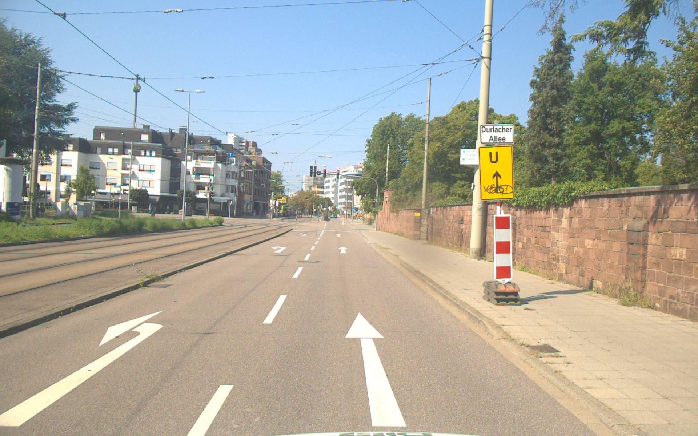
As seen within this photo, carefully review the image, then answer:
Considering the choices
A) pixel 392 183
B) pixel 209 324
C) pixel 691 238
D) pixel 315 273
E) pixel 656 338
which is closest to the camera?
pixel 656 338

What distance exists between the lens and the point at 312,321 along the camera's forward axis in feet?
27.3

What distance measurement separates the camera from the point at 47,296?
32.5 feet

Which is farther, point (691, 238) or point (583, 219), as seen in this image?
point (583, 219)

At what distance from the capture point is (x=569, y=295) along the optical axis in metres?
10.8

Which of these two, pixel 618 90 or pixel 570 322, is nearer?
pixel 570 322

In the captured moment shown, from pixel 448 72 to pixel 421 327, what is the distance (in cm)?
442

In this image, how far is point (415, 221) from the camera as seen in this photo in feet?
122

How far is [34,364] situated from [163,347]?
1.28 metres

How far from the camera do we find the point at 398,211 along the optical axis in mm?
46017

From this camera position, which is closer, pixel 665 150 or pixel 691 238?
pixel 691 238

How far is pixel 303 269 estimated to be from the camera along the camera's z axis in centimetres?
1663

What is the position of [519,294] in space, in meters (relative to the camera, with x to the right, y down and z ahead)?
(2.76, 1.29, 9.84)

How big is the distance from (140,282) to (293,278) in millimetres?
3472

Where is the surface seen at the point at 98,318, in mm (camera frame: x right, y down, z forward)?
(-3608, 1393, 8255)

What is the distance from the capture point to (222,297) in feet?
35.1

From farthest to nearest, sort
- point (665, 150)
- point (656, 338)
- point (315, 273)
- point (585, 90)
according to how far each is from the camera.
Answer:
point (585, 90) → point (665, 150) → point (315, 273) → point (656, 338)

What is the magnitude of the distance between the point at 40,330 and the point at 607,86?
165 feet

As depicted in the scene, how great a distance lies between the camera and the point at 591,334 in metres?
7.41

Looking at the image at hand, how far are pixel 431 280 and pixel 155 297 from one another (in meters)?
5.90

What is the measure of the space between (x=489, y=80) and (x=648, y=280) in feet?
39.4

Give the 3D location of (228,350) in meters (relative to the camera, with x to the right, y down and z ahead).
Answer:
(-1.38, 1.42, 6.44)

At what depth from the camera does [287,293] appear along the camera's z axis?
37.3 ft
